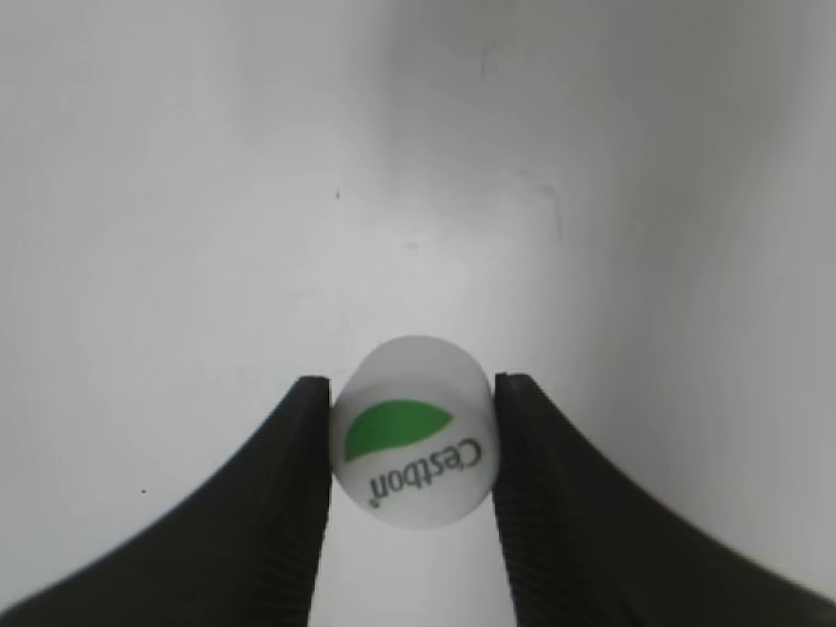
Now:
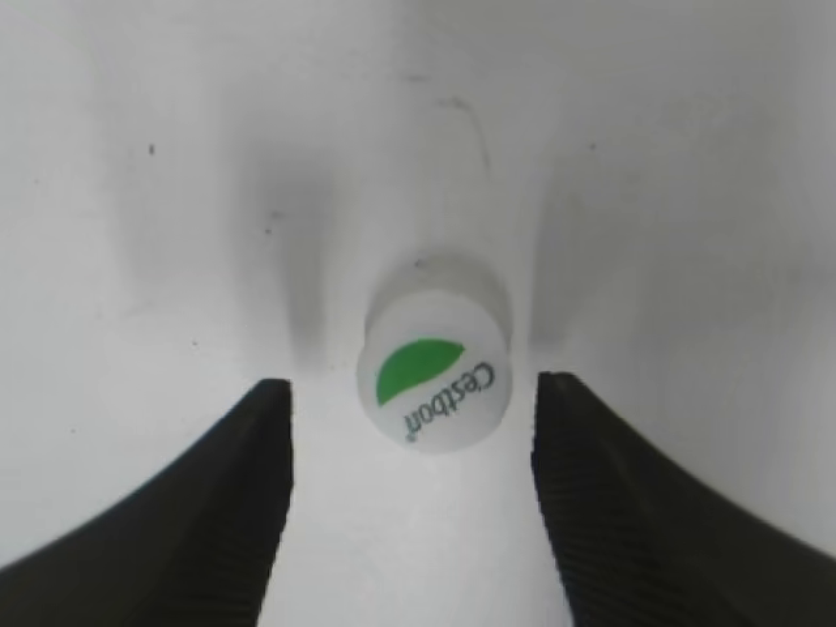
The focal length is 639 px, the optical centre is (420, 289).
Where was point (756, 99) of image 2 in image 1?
[740, 243]
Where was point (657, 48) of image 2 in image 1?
[684, 205]
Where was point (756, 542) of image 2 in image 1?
on the gripper
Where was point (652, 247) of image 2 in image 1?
[661, 320]
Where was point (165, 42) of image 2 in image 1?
[372, 158]
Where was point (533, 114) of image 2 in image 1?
[600, 232]
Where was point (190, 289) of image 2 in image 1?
[352, 308]
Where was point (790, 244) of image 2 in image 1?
[748, 330]
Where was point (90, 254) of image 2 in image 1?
[290, 278]
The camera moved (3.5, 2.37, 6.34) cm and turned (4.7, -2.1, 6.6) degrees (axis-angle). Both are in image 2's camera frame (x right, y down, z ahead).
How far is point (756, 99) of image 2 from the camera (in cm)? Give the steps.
In image 1: (740, 243)
Lens distortion: small
With the camera's turn undone = (740, 243) rotated by (-4.7, 2.1, -6.6) degrees = (764, 257)
Disparity in y = 257 - 99 = 158 px
Pixels from centre = 257 - 289 = -32 px
Depth = (focal length * move down - pixels from centre * move ahead) / disparity = (639 * 2.37 - (-32) * 6.34) / 158 = (1514.43 - (-202.88)) / 158 = 1717.31 / 158 = 10.9 cm
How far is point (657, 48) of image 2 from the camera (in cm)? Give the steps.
In image 1: (684, 205)
Lens distortion: small
With the camera's turn undone = (684, 205) rotated by (-4.7, 2.1, -6.6) degrees = (701, 226)
Disparity in y = 226 - 48 = 178 px
Pixels from centre = 226 - 289 = -63 px
Depth = (focal length * move down - pixels from centre * move ahead) / disparity = (639 * 2.37 - (-63) * 6.34) / 178 = (1514.43 - (-399.42)) / 178 = 1913.85 / 178 = 10.8 cm
